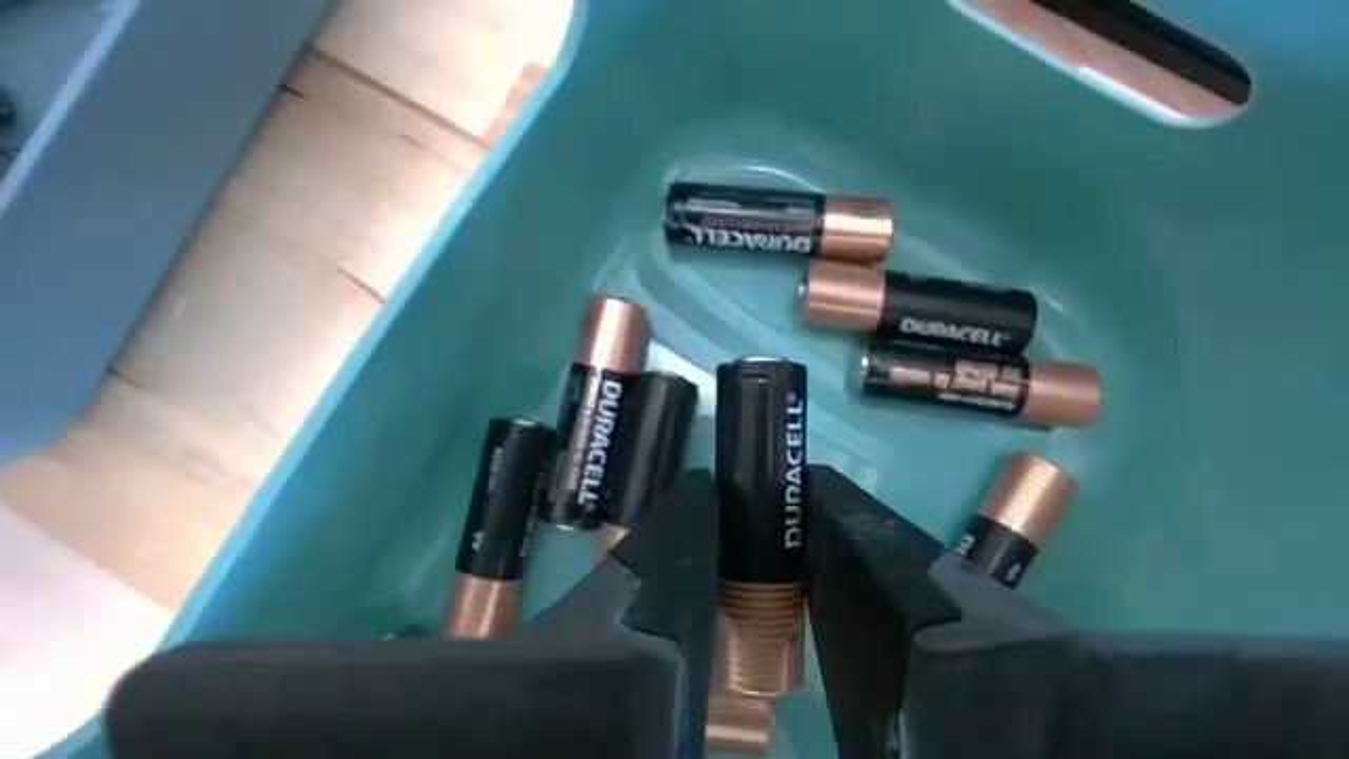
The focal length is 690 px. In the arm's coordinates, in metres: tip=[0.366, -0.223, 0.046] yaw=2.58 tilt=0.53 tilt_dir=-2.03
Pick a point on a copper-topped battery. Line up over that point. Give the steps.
Copper-topped battery: pixel (759, 507)
Going straight down, the gripper lands at: (749, 504)
Gap right in the picture ≈ 0.001 m
Gap up in the picture ≈ -0.001 m
Picture right, in the arm's axes = (cos(yaw), sin(yaw)) = (cos(2.58), sin(2.58)) = (-0.846, 0.533)
Picture up, in the arm's axes = (-sin(yaw), cos(yaw)) = (-0.533, -0.846)
Move = gap right · picture right + gap up · picture up = 0.001 · (-0.846, 0.533) + (-0.001) · (-0.533, -0.846) = (0.000, 0.001) m
Target = tip + move = (0.366, -0.223) + (0.000, 0.001) = (0.366, -0.222) m
Length of the move = √(0.000² + 0.001²) = 0.001 m
Lined up before moving (within 0.02 m)? 0.001 < 0.02, so yes
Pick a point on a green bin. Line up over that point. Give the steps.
Green bin: pixel (424, 380)
Going straight down, the gripper lands at: (749, 504)
Gap right in the picture ≈ -0.059 m
Gap up in the picture ≈ 0.022 m
Picture right, in the arm's axes = (cos(yaw), sin(yaw)) = (cos(2.58), sin(2.58)) = (-0.846, 0.533)
Picture up, in the arm's axes = (-sin(yaw), cos(yaw)) = (-0.533, -0.846)
Move = gap right · picture right + gap up · picture up = -0.059 · (-0.846, 0.533) + 0.022 · (-0.533, -0.846) = (0.038, -0.050) m
Target = tip + move = (0.366, -0.223) + (0.038, -0.050) = (0.404, -0.273) m
Length of the move = √(0.038² + (-0.050)²) = 0.063 m
Lined up before moving (within 0.02 m)? 0.063 ≥ 0.02, so no
